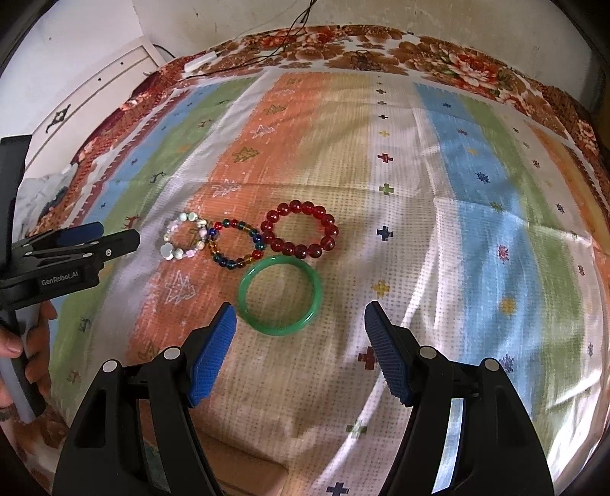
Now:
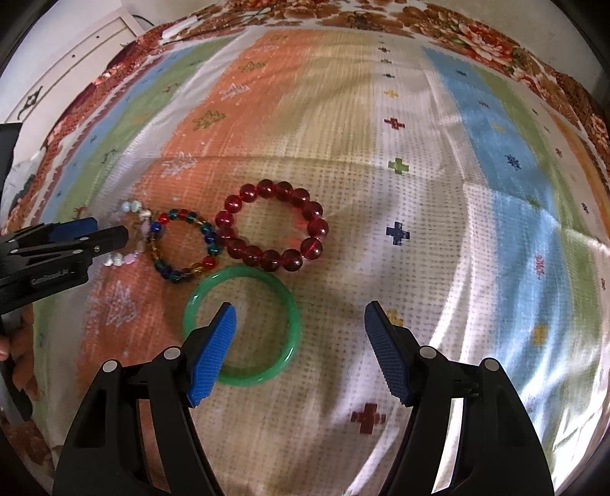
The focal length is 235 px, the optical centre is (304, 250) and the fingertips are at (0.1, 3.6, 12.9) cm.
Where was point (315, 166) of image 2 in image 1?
[328, 191]
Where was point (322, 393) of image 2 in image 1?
[336, 339]
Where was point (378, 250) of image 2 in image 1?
[372, 243]
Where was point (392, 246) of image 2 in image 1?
[381, 241]
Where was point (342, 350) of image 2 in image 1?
[349, 307]
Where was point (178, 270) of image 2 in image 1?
[234, 260]
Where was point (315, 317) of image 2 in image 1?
[330, 286]
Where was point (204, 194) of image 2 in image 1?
[249, 210]
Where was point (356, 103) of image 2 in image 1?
[357, 143]
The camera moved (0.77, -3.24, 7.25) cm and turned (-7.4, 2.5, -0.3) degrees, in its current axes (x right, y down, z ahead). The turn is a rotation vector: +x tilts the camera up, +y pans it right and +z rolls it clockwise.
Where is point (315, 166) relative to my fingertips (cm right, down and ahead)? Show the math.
Same point in image 1: (328, 191)
Lens distortion: small
Without the rotation = (328, 191) rotated by (7.4, -2.5, 0.3) degrees = (319, 158)
Parallax in y = 158 - 166 = -8 px, too small to triangulate
Depth ≈ 16.8 cm
Right of the camera ≈ 0.8 cm
Down from the camera ≈ -6.3 cm
Offset = (right, down, depth) - fingertips = (0.8, -6.3, 16.8) - (0.1, 3.6, 12.9) = (0.7, -9.9, 3.9) cm
Would closing now pinch that exact spot? no
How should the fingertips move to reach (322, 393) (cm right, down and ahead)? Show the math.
Same point in image 1: (336, 339)
Lens distortion: too large to triangulate
Depth ≈ 11.1 cm
Right of the camera ≈ 1.0 cm
Down from the camera ≈ 7.8 cm
Offset = (right, down, depth) - fingertips = (1.0, 7.8, 11.1) - (0.1, 3.6, 12.9) = (0.9, 4.2, -1.8) cm
Would closing now pinch that exact spot? no
